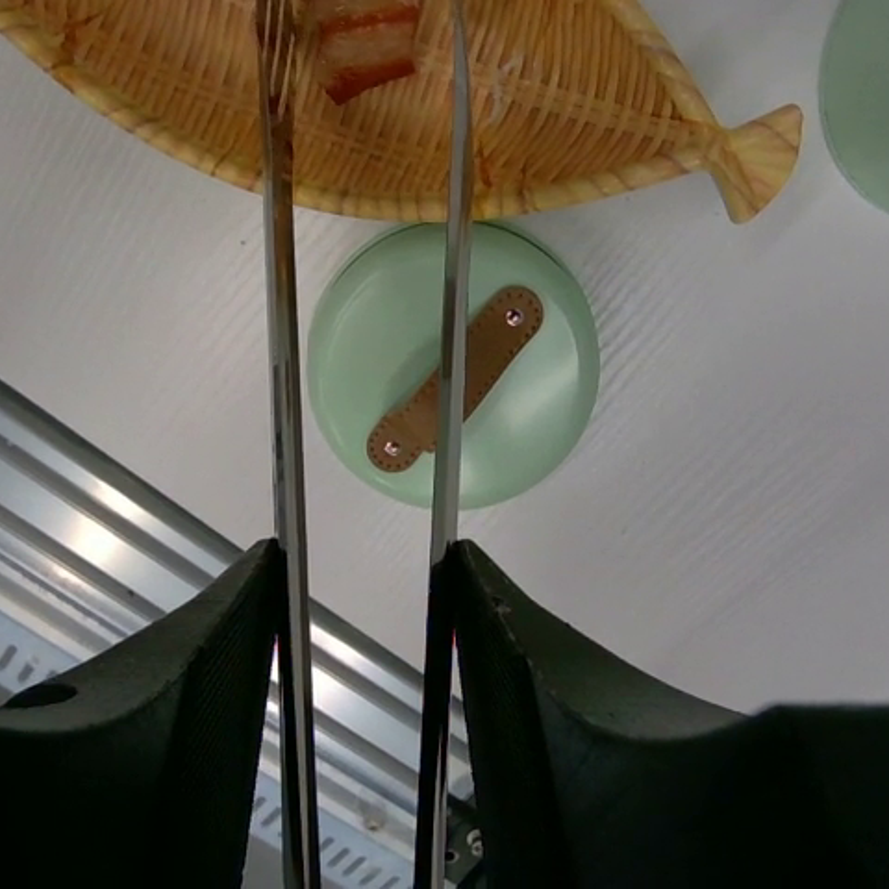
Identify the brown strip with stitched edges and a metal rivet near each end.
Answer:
It is a leather-look strap handle fixed to a round green lid.
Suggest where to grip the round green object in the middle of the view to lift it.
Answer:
By its brown strap
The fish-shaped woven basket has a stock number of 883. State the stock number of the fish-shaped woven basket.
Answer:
883
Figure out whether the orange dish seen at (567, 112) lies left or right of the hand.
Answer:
right
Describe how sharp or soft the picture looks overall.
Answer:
The picture looks slightly soft, with fine details a little blurred.
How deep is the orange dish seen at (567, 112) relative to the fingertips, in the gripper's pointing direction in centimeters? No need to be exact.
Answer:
15 cm
